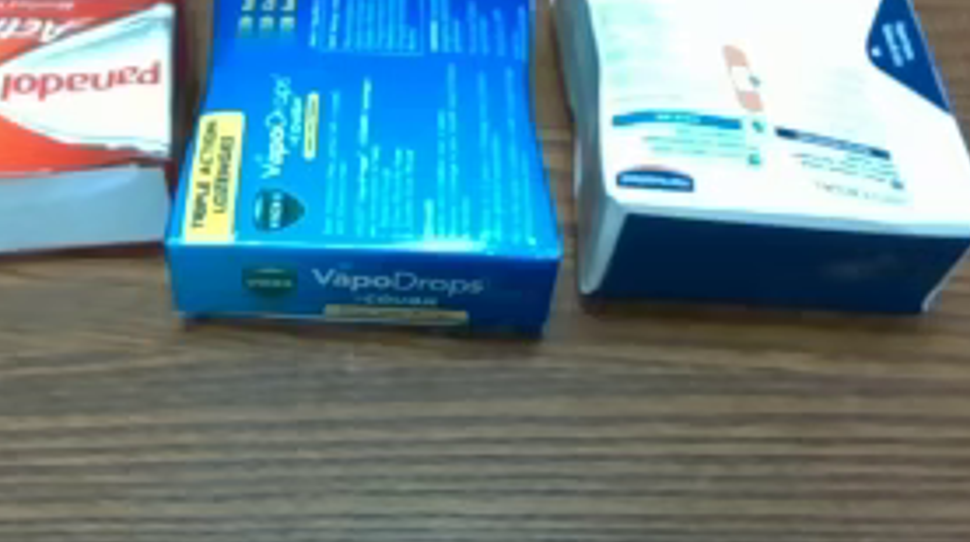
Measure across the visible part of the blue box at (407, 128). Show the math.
Actual span ~ 7.4 cm
Edge pixels: (197, 123), (533, 131)
Span in the image = sqrt((533 - 197)**2 + (131 - 123)**2) = 336 px
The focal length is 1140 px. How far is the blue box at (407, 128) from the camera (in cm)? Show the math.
Depth = focal length * actual span / span in the image = 1140 * 7.4 / 336 = 25.1 cm
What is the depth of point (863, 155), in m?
0.241
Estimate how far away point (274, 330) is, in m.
0.256
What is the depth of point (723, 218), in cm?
23.0
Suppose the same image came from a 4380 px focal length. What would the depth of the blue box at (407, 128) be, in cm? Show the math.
Depth = focal length * actual span / span in the image = 4380 * 7.4 / 336 = 96.5 cm
